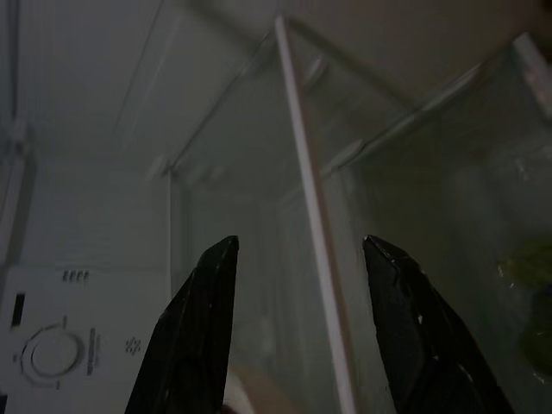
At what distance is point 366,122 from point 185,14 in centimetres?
20.8

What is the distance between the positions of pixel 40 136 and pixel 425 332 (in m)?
0.367

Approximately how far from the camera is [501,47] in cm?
28.9

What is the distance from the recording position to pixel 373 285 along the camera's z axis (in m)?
0.101

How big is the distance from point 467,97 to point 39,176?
42.7cm

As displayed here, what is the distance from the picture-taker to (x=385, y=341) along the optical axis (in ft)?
0.284

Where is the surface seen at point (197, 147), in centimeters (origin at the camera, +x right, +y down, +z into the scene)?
(-8.6, -6.2, 36.5)

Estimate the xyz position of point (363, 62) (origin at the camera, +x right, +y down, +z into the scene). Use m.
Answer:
(0.066, -0.116, 0.281)

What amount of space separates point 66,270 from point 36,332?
0.060 metres

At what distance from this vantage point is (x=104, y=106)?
29.3 cm

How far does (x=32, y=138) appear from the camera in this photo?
32.1cm

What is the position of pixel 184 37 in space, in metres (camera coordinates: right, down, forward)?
(-0.066, -0.115, 0.237)

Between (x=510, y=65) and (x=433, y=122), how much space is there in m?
0.078

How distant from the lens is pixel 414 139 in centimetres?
37.8

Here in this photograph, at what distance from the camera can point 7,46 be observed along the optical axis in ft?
0.762

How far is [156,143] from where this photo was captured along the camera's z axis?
352 mm

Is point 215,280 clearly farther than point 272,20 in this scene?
No

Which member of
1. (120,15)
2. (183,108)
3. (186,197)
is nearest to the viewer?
(120,15)

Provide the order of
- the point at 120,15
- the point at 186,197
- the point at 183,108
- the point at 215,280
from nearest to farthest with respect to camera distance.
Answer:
the point at 215,280
the point at 120,15
the point at 183,108
the point at 186,197

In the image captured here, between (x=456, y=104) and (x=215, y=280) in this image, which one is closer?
(x=215, y=280)

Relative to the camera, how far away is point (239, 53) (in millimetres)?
254

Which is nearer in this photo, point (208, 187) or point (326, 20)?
point (326, 20)
